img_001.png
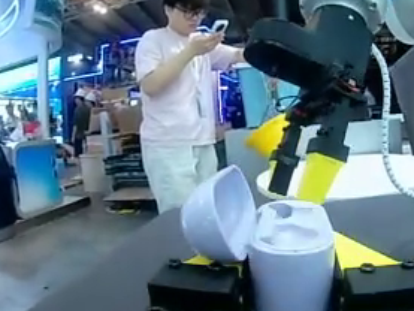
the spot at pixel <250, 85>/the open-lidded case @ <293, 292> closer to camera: The open-lidded case @ <293, 292>.
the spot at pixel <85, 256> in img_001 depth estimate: 209 cm.
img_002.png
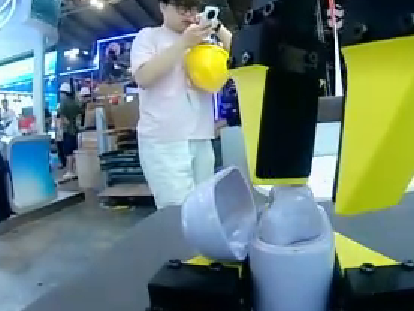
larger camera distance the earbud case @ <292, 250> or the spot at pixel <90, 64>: The spot at pixel <90, 64>.
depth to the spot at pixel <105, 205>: 333 cm.
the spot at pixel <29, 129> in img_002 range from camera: 291 cm.
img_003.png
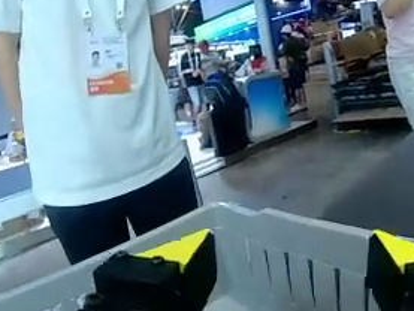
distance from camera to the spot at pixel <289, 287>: 20 cm.
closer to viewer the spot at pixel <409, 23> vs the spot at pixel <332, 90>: The spot at pixel <409, 23>.
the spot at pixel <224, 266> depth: 25 cm.
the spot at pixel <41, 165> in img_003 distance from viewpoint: 54 cm.
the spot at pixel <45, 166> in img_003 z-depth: 54 cm.
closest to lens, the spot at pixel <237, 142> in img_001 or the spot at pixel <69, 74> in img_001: The spot at pixel <237, 142> in img_001.
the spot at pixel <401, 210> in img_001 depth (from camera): 49 cm.
